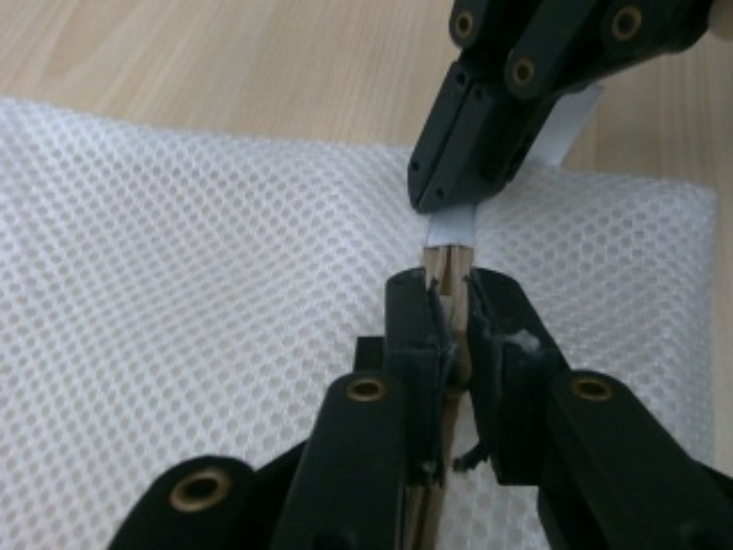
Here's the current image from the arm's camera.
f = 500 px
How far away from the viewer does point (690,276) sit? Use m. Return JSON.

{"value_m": 0.122}

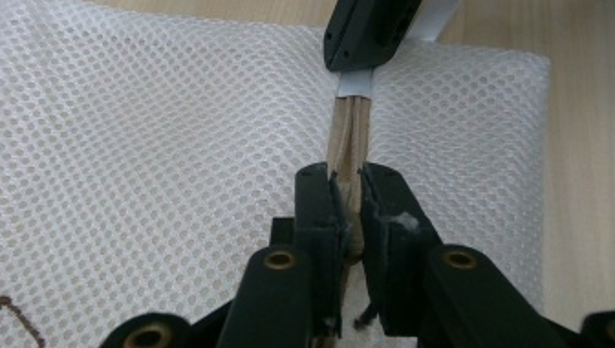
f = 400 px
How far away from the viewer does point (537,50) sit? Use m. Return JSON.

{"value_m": 0.162}

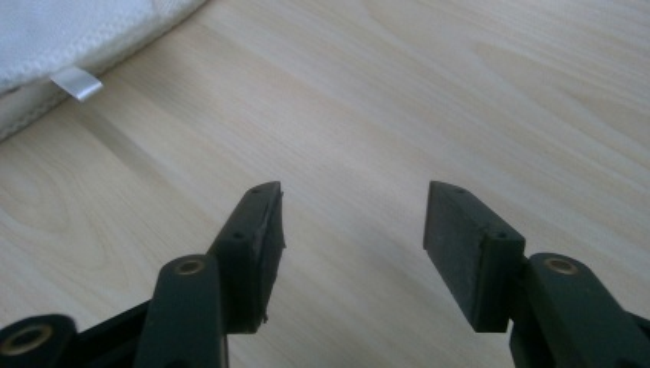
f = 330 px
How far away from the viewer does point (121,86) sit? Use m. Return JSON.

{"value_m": 0.183}

